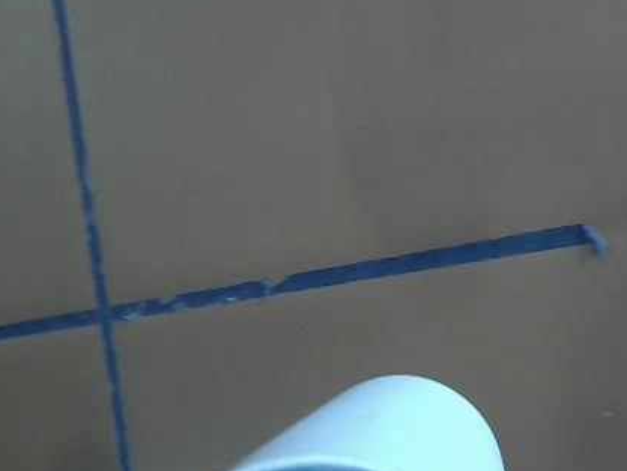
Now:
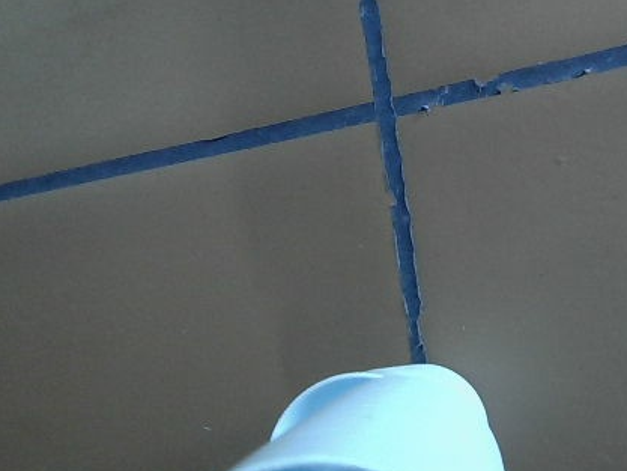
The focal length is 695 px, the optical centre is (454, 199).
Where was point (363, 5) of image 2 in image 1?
[87, 230]
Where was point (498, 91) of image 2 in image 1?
[175, 308]
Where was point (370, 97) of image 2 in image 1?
[94, 305]
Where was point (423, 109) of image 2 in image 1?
[128, 317]
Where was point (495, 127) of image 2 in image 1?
[173, 337]
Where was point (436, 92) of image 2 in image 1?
[136, 305]
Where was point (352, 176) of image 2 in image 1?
[85, 366]
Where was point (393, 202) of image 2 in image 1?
[110, 389]
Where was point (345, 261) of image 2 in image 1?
[82, 432]
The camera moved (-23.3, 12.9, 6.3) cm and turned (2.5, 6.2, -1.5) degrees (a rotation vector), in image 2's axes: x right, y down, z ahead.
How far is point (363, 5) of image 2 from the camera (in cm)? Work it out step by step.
In image 1: (87, 230)
Lens distortion: small
With the camera's turn undone = (87, 230) rotated by (-2.5, -6.2, 1.5) degrees = (-18, 252)
Parallax in x = -18 - 363 = -381 px
Pixels from centre = -18 - 454 = -472 px
Depth = (focal length * move right - pixels from centre * move ahead) / parallax = (695 * (-23.3) - (-472) * 6.3) / (-381) = (-16193.5 - (-2973.6)) / (-381) = -13219.9 / (-381) = 34.7 cm
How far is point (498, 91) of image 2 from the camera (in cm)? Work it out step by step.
In image 1: (175, 308)
Lens distortion: small
With the camera's turn undone = (175, 308) rotated by (-2.5, -6.2, 1.5) degrees = (77, 337)
Parallax in x = 77 - 498 = -421 px
Pixels from centre = 77 - 454 = -377 px
Depth = (focal length * move right - pixels from centre * move ahead) / parallax = (695 * (-23.3) - (-377) * 6.3) / (-421) = (-16193.5 - (-2375.1)) / (-421) = -13818.4 / (-421) = 32.8 cm
